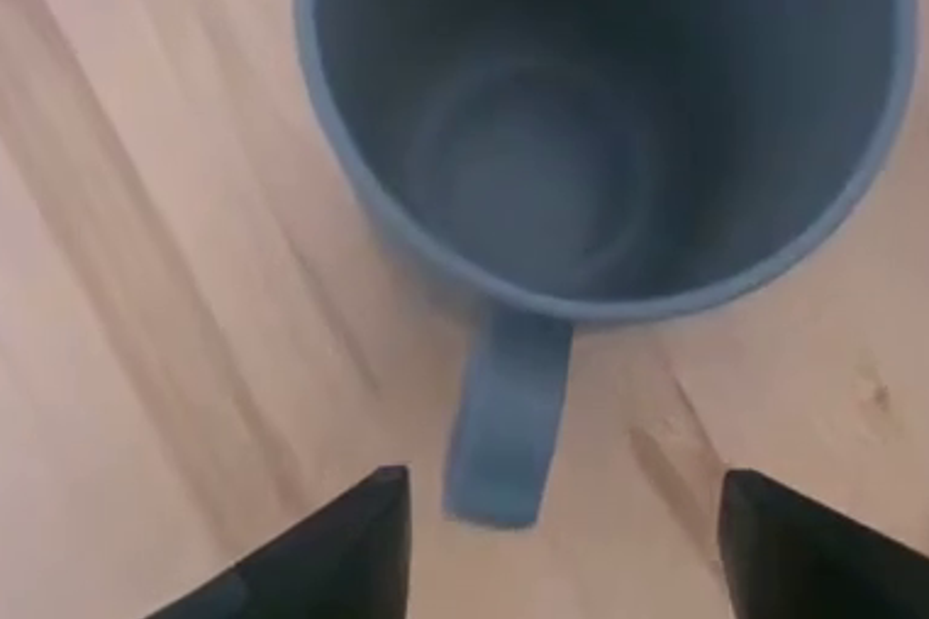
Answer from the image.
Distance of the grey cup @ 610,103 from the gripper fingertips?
~10.9 cm
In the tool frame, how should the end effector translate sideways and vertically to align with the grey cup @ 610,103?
1.5 cm right; 5.0 cm up
